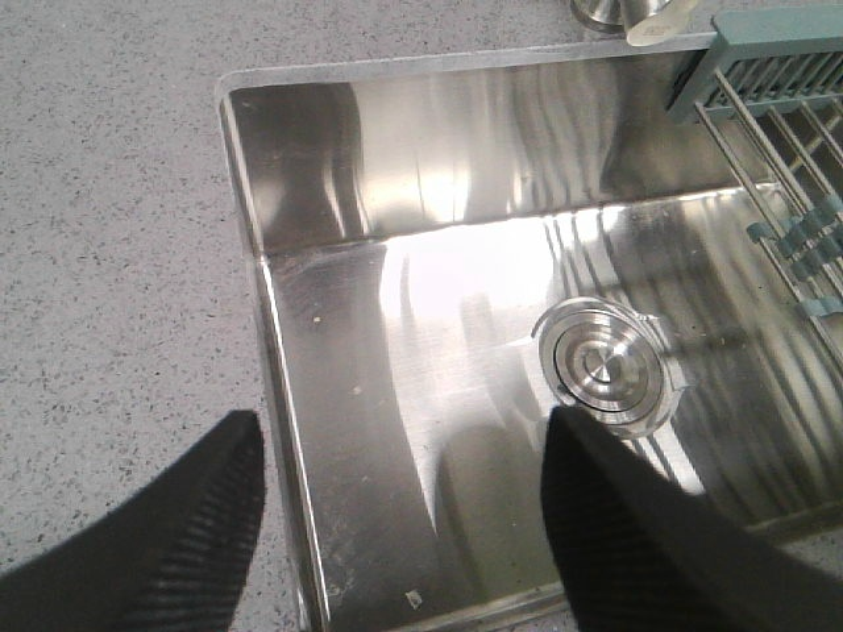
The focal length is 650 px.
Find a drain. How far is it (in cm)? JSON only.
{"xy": [607, 362], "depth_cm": 58.8}
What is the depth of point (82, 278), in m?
0.328
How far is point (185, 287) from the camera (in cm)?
33.3
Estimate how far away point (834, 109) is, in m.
0.592
